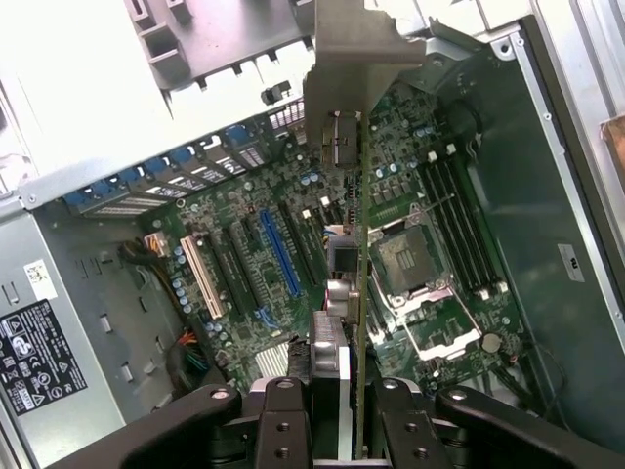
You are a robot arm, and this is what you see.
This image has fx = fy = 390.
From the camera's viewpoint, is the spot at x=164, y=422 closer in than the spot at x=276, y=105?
yes
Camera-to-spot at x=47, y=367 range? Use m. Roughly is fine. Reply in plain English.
Somewhere near 0.25 m.
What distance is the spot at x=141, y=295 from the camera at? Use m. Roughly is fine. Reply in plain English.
Approximately 0.34 m.
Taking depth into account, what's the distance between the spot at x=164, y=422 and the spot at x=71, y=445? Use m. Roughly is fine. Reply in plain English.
roughly 0.23 m
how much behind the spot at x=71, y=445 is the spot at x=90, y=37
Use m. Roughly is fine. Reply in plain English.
0.15 m.
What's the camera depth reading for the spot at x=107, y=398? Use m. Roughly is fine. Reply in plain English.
I'd estimate 0.25 m.
